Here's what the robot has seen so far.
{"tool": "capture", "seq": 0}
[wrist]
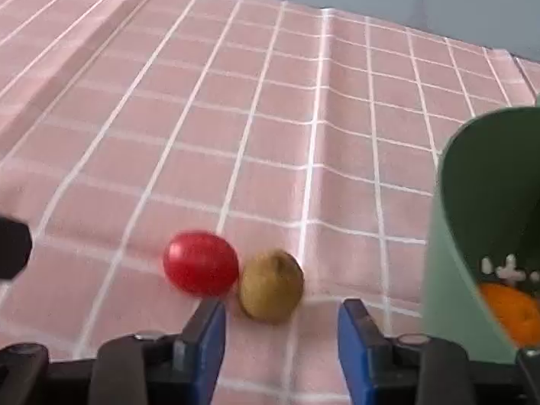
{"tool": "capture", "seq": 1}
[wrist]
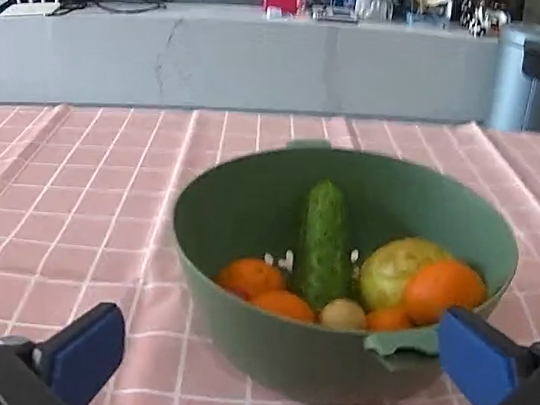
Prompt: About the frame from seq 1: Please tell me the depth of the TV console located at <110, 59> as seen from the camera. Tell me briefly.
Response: About 69.2 inches from the camera.

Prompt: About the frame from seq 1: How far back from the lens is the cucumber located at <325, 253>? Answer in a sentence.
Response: I'd say 13.3 inches.

